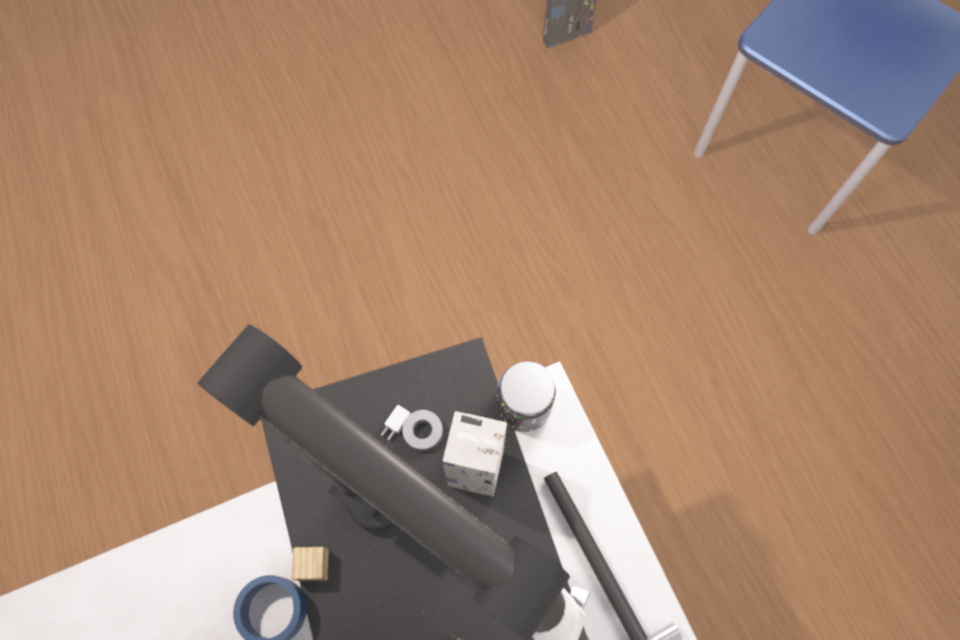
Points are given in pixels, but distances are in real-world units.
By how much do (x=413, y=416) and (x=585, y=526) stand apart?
1.038 ft

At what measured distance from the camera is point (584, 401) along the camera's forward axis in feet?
6.607

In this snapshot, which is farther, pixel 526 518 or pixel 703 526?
pixel 703 526

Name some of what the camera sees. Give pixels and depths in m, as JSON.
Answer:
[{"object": "jar", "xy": [525, 396], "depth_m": 1.194}, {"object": "cube", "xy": [310, 564], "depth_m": 1.167}]

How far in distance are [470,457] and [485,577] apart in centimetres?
31.1

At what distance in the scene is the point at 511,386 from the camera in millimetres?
1200

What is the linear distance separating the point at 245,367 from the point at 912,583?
1744mm

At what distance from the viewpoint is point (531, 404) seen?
1190 millimetres

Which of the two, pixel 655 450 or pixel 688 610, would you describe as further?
pixel 655 450

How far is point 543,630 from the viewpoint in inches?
32.56

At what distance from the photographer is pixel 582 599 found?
93.4cm

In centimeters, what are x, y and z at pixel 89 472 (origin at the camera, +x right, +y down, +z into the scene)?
(-95.4, 37.2, 194.9)

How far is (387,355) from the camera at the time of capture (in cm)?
205.8

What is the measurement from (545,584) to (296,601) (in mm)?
522

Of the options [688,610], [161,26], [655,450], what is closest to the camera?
[688,610]

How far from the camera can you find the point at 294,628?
1137 mm

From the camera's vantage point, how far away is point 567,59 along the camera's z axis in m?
2.398

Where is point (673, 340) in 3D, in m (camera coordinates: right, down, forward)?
(0.502, 0.053, 2.073)
